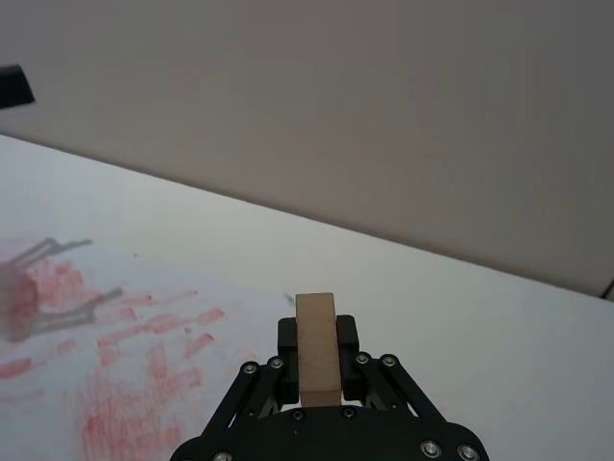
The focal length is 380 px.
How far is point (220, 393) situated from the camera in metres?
0.27

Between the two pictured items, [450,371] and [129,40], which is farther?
[129,40]

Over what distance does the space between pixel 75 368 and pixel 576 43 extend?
0.43m

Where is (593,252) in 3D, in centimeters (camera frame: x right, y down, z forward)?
(27.1, 2.1, 35.6)

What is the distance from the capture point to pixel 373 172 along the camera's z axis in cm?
39.0

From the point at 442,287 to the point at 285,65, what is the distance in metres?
0.26

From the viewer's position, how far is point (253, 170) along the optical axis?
442 millimetres

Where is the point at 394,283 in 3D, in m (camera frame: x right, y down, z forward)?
(0.086, 0.052, 0.372)

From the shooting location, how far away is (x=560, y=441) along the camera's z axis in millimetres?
266

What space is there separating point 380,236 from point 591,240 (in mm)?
199

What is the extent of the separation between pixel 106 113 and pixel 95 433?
0.37m

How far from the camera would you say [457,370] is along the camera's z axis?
30.5cm

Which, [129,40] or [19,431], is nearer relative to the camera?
[19,431]

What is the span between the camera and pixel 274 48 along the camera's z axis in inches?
13.83

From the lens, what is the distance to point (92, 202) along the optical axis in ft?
1.42

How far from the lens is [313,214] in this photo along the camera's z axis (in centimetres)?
44.8

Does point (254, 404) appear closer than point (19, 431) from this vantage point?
Yes
